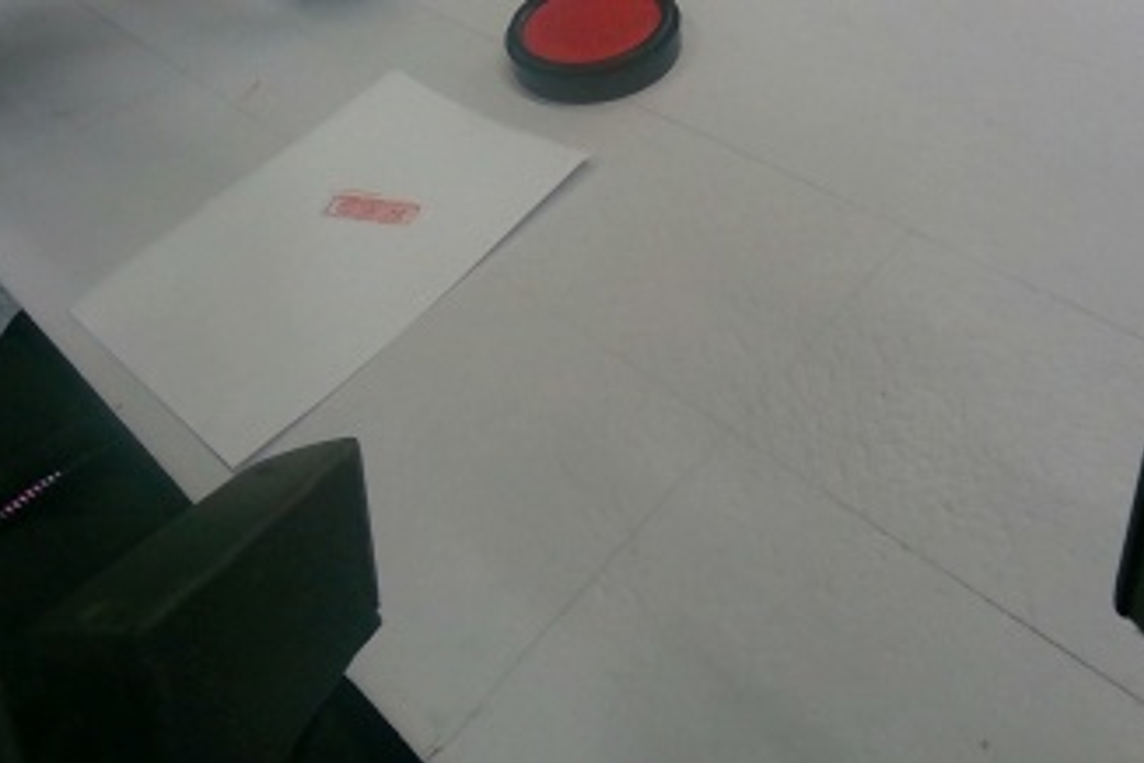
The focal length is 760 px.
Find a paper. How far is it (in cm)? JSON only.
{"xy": [274, 288], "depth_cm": 25.0}
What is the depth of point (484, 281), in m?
0.24
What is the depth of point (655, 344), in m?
0.22
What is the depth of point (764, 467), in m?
0.20
